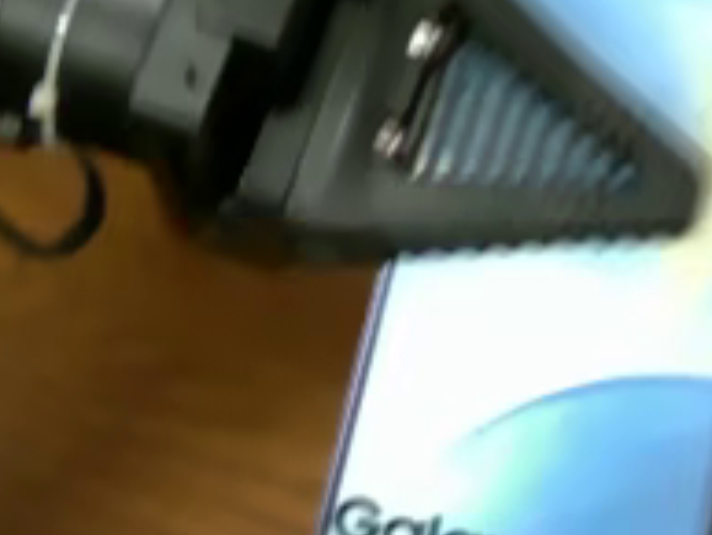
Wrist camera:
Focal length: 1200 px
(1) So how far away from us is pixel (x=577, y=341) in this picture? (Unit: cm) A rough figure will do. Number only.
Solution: 23
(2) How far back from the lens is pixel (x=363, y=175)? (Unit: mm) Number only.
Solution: 212
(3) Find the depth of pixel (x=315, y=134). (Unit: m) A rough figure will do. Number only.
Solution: 0.21
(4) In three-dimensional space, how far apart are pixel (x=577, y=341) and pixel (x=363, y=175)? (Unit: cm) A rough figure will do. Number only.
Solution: 5
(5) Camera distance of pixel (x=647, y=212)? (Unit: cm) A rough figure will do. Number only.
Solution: 22
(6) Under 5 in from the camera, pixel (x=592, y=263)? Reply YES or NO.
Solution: NO.
